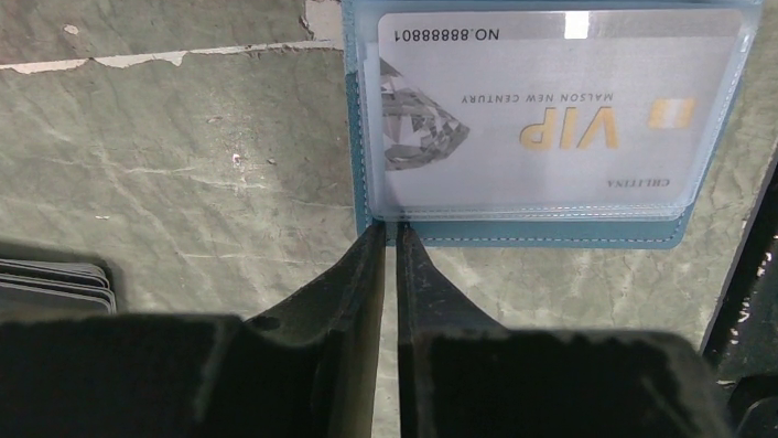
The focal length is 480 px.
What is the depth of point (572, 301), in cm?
17.4
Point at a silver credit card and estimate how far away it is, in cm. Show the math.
Pixel: (547, 114)
Opposite edges: (369, 117), (726, 112)
Span in pixels = √((726 − 369)² + (117 − 112)²) = 357 px
True span ≈ 9.3 cm
Depth = focal length × true span / span in pixels = 480 × 9.3 / 357 = 12.5 cm
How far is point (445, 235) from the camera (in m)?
0.145
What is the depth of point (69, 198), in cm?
14.5
